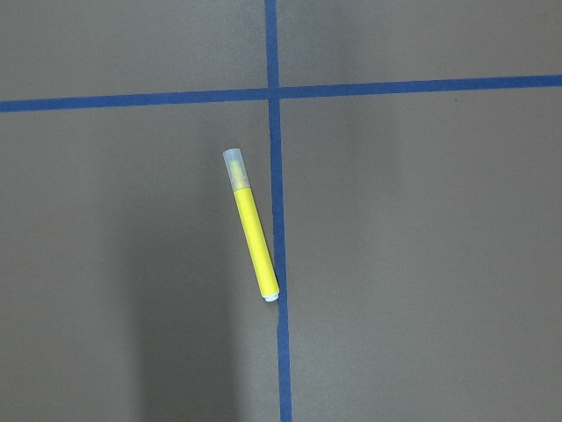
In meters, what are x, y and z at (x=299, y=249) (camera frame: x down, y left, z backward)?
(0.035, -0.016, -0.360)

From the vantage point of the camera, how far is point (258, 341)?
0.359 metres

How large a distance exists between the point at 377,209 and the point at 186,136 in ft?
0.596

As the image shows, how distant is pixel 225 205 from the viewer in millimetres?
361

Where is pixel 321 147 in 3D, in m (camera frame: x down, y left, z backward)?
(-0.055, -0.036, -0.360)

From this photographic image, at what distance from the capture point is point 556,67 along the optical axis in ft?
1.171

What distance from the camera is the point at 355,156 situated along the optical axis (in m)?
0.360

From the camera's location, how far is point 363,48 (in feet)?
1.180

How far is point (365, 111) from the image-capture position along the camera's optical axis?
36.0 cm

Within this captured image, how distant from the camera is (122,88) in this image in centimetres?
36.3

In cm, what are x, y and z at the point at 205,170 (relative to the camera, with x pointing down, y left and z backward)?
(-3.4, 6.7, -36.2)

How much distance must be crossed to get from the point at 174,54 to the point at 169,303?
0.222 meters

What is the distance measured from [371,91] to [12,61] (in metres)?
0.324

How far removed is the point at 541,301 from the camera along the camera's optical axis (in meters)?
0.356

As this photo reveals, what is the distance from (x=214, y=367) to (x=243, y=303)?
6.2 centimetres

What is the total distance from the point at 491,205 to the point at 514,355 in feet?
0.439

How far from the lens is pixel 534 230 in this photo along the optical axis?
35.7cm

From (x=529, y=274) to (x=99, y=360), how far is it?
0.388 meters
